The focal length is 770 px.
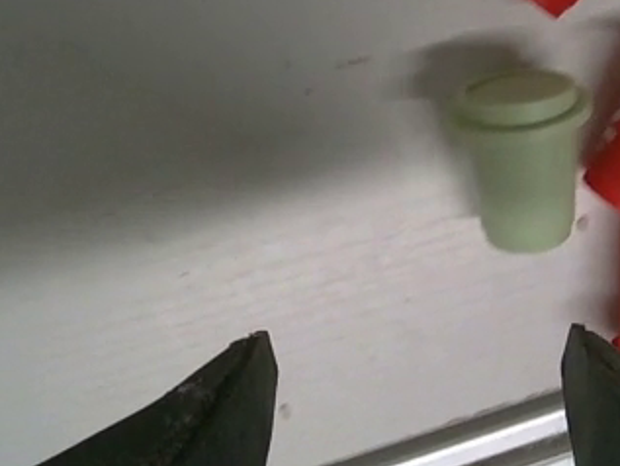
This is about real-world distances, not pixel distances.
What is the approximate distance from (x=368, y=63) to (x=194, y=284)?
0.260 ft

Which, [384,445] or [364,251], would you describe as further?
[384,445]

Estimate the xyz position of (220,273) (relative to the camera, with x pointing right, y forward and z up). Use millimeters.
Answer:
(-25, 222, -11)

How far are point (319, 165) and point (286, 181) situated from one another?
0.010 m

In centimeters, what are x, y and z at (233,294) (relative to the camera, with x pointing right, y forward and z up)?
(-2.2, 22.4, -1.8)

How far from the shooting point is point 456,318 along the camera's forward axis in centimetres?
22.9

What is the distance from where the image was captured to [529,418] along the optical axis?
24.1cm

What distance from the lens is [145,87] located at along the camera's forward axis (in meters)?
0.205

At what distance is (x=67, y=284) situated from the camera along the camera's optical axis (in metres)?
0.221

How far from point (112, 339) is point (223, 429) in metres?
0.126

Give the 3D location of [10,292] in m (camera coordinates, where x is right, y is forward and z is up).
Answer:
(-0.083, 0.221, -0.017)

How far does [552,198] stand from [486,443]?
0.092m

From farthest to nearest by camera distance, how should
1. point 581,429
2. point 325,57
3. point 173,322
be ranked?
point 173,322, point 325,57, point 581,429

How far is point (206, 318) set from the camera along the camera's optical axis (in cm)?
22.6

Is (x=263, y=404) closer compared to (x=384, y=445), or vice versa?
(x=263, y=404)

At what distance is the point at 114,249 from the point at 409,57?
0.319ft

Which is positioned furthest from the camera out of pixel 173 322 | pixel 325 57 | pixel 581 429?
pixel 173 322

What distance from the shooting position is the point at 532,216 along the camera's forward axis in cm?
19.2

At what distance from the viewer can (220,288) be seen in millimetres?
223

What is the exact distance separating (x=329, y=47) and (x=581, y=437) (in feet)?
0.392

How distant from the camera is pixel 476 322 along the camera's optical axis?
9.05 inches

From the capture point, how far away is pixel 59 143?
209mm

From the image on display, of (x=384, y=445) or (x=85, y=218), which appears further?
(x=384, y=445)
